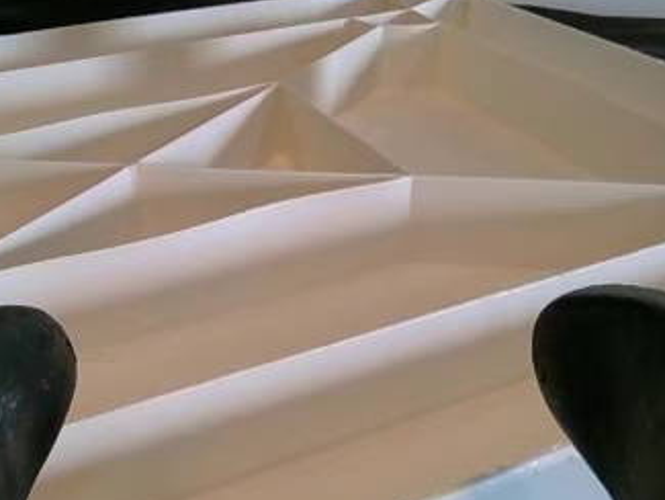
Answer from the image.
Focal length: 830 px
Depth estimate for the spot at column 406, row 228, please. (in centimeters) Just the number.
23.8
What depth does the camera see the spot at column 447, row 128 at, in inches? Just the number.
13.7
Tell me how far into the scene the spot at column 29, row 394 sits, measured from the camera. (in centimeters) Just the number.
8.5
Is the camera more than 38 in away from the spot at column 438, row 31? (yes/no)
no
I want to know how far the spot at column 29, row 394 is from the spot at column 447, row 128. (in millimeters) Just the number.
282
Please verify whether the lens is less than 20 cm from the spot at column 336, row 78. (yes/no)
no
